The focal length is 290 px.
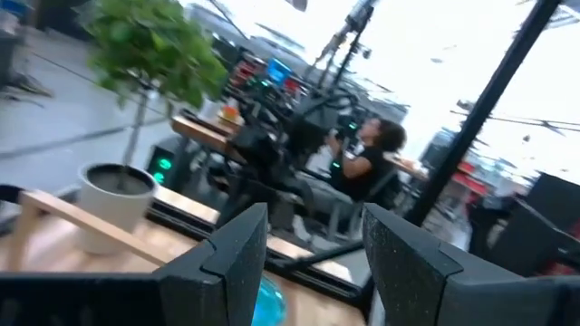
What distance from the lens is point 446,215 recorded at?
5.360 metres

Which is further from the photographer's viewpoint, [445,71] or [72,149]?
[445,71]

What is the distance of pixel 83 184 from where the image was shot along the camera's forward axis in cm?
48.7

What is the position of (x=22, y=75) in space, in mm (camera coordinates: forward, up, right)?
(3297, 1021, -3060)

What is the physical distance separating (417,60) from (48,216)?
520.8 centimetres

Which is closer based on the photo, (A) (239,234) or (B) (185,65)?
(A) (239,234)

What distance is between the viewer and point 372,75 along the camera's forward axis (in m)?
4.954

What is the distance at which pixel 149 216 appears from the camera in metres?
0.709

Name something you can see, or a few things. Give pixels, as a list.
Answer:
- seated person (368, 163)

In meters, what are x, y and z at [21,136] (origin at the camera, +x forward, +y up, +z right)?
(2.458, 0.247, -2.291)

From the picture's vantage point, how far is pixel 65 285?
34 mm

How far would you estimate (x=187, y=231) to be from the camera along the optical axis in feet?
2.349

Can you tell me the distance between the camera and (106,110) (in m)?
3.915

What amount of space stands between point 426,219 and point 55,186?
2.469 meters

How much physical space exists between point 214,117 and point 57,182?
127.2cm

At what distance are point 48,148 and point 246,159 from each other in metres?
2.880

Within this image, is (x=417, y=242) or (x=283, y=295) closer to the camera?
(x=417, y=242)

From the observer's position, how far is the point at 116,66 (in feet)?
1.427
